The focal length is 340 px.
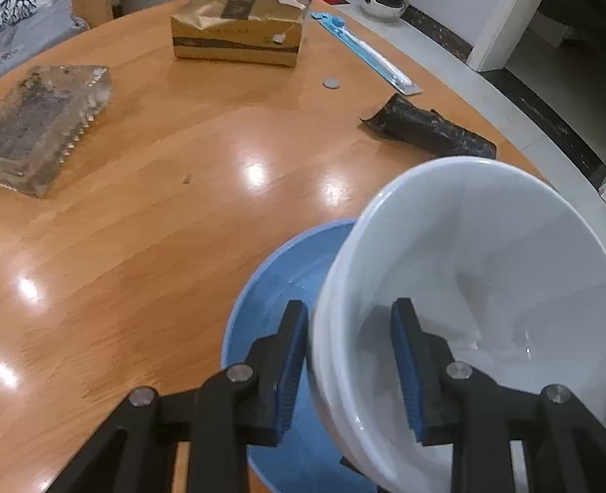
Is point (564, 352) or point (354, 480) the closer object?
point (564, 352)

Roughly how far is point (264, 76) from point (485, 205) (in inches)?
12.05

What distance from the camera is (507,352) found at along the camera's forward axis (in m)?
0.142

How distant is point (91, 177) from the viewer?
0.261 m

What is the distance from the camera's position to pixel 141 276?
0.226m

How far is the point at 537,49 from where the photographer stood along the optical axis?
5.578 feet

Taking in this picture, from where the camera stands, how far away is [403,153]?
12.22 inches

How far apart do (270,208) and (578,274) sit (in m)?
0.216

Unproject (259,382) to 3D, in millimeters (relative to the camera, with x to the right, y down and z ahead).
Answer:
(-12, 35, 81)

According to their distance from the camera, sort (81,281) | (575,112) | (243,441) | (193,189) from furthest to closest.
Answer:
1. (575,112)
2. (193,189)
3. (81,281)
4. (243,441)

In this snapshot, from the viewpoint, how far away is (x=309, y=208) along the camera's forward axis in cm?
26.8

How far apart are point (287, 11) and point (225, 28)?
0.071 meters

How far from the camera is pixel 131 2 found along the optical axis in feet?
3.000

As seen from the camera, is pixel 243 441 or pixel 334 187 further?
pixel 334 187

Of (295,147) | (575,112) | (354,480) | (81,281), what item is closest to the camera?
(354,480)

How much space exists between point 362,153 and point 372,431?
273 millimetres

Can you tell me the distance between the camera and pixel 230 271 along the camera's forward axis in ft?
0.775

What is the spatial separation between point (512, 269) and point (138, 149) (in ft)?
1.018

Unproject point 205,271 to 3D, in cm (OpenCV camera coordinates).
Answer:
(-7.1, 1.9, 23.4)

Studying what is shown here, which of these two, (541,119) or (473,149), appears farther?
(541,119)

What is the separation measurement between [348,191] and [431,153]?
0.109 meters

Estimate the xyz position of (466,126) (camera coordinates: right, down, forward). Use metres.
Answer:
(0.193, -0.143, 0.347)

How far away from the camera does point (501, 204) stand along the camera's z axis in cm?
12.6
